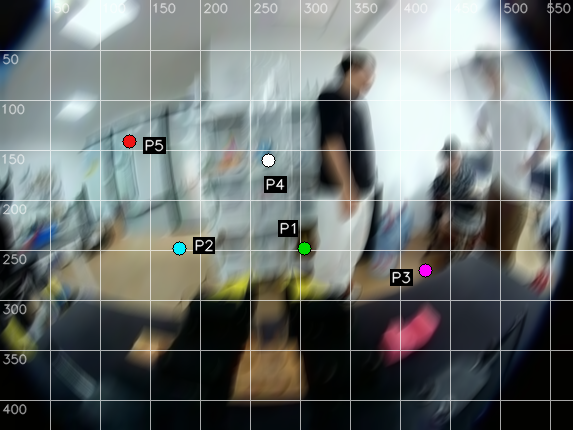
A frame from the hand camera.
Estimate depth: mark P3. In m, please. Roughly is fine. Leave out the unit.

1.3

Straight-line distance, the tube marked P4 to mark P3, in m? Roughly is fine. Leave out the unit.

1.9

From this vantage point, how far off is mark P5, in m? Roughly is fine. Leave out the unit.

3.0

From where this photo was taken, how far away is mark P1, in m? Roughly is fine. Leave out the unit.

1.6

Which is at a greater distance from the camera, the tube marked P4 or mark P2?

mark P2

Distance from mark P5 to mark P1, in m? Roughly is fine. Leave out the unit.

4.1

